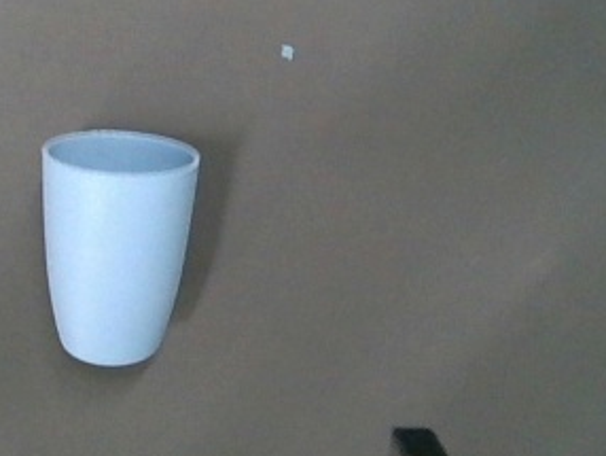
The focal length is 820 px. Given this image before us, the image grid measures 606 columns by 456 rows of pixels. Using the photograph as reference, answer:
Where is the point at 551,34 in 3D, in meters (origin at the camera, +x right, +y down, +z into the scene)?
(0.138, -0.109, 0.477)

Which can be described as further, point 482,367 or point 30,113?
point 482,367

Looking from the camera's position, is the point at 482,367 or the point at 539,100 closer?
the point at 539,100

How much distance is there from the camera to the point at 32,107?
16.54 inches

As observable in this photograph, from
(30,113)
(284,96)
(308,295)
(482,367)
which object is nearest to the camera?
(30,113)

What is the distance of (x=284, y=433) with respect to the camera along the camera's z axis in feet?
1.647

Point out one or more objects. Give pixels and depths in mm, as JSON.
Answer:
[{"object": "cup", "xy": [115, 244], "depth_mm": 394}]

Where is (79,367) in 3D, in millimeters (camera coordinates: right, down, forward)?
(-128, 80, 462)

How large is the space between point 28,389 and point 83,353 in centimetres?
5.3

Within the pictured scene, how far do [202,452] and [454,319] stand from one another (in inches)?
6.66

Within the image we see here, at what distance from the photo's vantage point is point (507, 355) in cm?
52.2

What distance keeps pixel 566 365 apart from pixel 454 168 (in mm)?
147

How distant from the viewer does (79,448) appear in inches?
18.67

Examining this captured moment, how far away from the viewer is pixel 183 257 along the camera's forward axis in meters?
0.460

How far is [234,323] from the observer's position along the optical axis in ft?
1.565

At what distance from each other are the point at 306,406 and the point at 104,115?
20.9 cm

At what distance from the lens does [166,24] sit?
1.397 ft

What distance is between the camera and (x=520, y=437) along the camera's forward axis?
0.538 m
